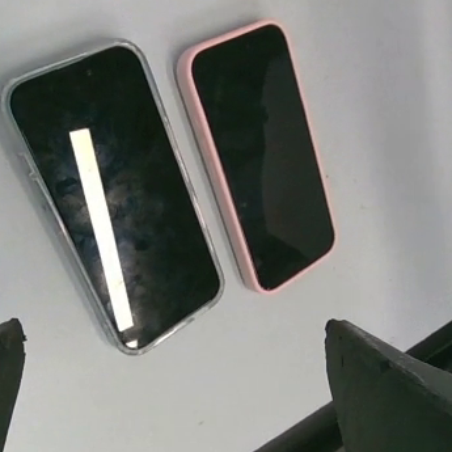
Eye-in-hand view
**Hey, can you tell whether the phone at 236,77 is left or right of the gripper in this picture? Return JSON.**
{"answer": "right"}

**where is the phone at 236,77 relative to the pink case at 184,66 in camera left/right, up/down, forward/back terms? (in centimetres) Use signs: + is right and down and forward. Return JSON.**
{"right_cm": 2.9, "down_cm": 0.0, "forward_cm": 1.5}

